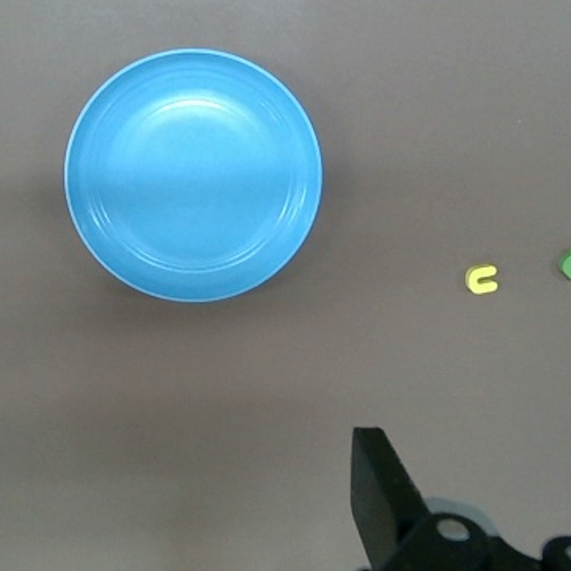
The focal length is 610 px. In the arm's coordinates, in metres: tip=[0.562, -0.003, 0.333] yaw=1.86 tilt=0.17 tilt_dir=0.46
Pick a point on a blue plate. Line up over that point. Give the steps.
Blue plate: at (195, 172)
Going straight down, the gripper lands at: (186, 183)
Gap right in the image ≈ 0.007 m
Gap up in the image ≈ 0.009 m
Image right, in the arm's axes = (cos(yaw), sin(yaw)) = (cos(1.86), sin(1.86)) = (-0.285, 0.958)
Image up, in the arm's axes = (-sin(yaw), cos(yaw)) = (-0.958, -0.285)
Move = gap right · image right + gap up · image up = 0.007 · (-0.285, 0.958) + 0.009 · (-0.958, -0.285) = (-0.011, 0.004) m
Goal = tip + move = (0.562, -0.003) + (-0.011, 0.004) = (0.551, 0.001) m
Length of the move = √((-0.011)² + 0.004²) = 0.012 m
Lined up before the move (within 0.02 m)? 0.012 < 0.02, so yes
